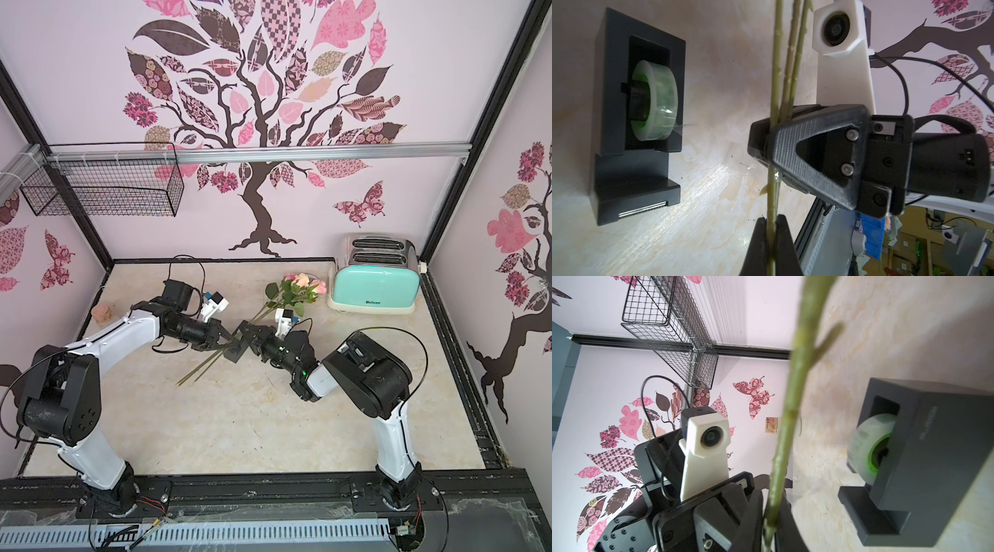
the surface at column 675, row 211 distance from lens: 172 millimetres
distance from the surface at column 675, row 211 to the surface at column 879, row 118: 206 millimetres
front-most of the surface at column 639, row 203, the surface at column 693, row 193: The surface at column 639, row 203
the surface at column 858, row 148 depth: 118 millimetres
